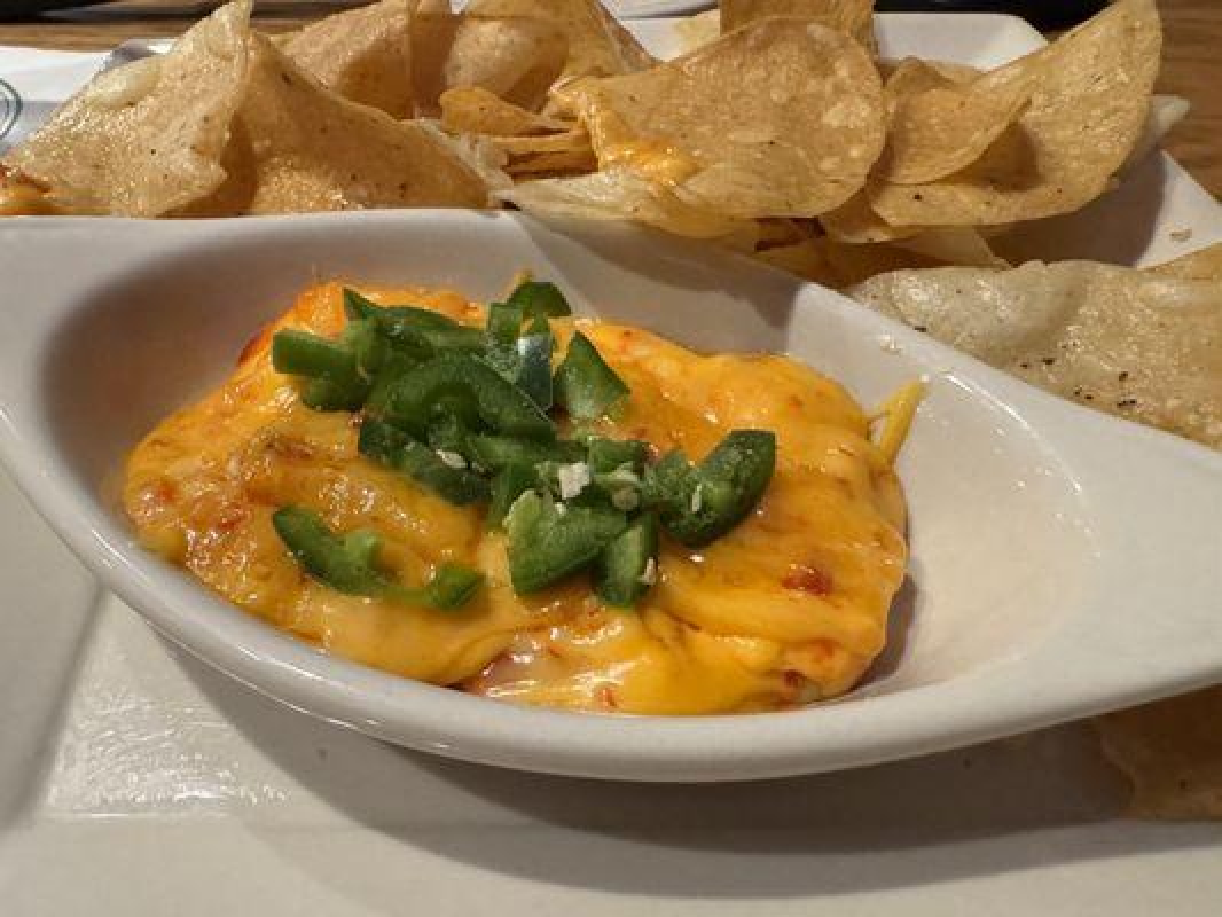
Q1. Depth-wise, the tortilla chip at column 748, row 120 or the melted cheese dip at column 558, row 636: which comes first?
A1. the melted cheese dip

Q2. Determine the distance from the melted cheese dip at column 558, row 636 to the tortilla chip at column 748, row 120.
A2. 13.6cm

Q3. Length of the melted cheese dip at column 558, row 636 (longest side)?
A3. 12.3cm

